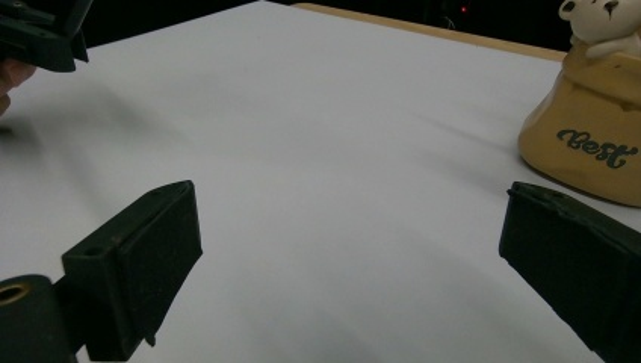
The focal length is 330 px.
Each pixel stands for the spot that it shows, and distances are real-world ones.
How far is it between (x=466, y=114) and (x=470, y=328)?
18.4cm

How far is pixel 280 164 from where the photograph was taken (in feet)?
0.76

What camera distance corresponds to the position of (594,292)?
0.07m

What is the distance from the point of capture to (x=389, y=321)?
0.470 feet

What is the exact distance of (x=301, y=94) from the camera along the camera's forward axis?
310 millimetres

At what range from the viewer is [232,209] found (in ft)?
0.66

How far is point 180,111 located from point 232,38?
192mm

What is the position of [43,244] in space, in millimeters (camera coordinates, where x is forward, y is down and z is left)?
(187, 36, 159)

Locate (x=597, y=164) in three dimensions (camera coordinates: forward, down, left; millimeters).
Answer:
(173, -9, -148)

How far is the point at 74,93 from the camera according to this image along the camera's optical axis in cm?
33.5

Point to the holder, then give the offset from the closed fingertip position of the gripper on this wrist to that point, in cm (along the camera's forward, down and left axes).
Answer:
[597, 142], offset (5.6, -2.6, -13.5)

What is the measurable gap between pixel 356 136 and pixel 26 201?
0.751 feet

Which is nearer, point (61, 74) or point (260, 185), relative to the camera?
point (260, 185)

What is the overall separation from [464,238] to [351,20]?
0.40 meters

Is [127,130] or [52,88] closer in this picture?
[127,130]

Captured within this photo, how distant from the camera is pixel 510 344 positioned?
13.3 cm

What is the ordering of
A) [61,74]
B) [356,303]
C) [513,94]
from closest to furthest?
1. [356,303]
2. [513,94]
3. [61,74]

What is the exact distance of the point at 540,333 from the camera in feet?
0.44
